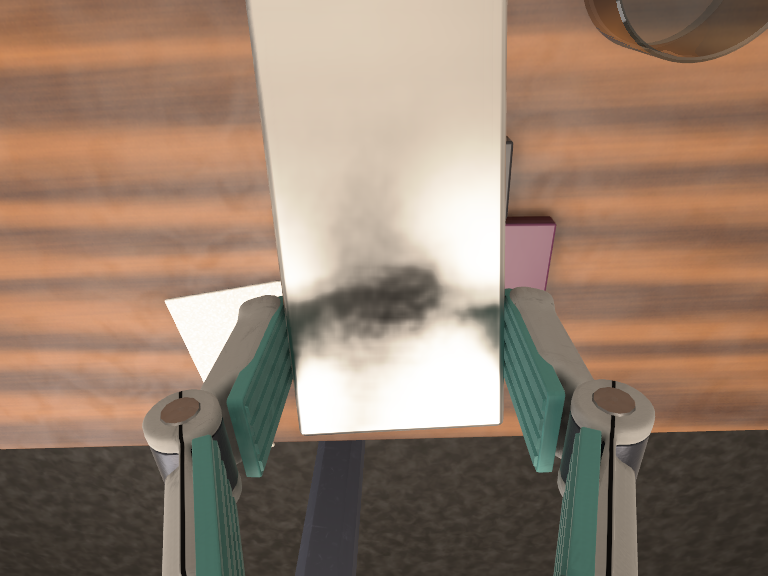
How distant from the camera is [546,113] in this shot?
11.91 inches

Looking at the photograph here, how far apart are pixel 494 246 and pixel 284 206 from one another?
0.180 feet

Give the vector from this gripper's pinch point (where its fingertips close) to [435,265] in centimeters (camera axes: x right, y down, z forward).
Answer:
(1.0, -2.3, -0.7)

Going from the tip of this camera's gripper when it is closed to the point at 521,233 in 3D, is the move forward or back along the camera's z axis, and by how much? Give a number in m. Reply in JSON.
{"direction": "forward", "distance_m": 0.190}

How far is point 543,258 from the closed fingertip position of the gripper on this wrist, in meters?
0.23

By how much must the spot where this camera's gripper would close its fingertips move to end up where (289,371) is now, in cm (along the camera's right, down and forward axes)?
(-3.0, 0.7, 0.5)

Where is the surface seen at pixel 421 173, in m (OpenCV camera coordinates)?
(0.009, -0.028, 0.122)

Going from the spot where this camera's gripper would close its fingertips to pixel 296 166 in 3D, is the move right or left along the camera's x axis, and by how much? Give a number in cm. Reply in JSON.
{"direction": "left", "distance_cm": 2.5}

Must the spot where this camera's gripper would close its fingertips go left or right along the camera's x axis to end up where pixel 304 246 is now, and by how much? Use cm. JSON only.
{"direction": "left", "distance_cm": 2.4}

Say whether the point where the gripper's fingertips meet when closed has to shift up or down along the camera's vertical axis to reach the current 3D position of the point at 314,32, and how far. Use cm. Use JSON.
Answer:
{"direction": "up", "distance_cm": 7.6}

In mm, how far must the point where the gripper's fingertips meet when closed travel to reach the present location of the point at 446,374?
16

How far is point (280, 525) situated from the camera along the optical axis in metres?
1.68

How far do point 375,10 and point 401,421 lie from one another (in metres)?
0.11

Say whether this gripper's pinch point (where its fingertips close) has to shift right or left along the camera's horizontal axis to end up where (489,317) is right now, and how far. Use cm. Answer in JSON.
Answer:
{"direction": "right", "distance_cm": 2.5}

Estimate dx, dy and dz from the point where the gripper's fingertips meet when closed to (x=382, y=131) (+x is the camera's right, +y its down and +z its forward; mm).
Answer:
(-4, -55, -16)

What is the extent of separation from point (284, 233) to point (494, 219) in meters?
0.05

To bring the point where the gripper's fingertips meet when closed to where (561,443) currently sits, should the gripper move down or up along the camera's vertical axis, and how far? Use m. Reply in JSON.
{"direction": "down", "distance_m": 0.019}

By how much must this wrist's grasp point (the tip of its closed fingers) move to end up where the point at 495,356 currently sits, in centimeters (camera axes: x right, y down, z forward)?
(2.8, 0.2, 0.0)

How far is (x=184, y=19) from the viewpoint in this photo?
28.1cm

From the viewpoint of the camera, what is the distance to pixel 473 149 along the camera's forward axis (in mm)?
120
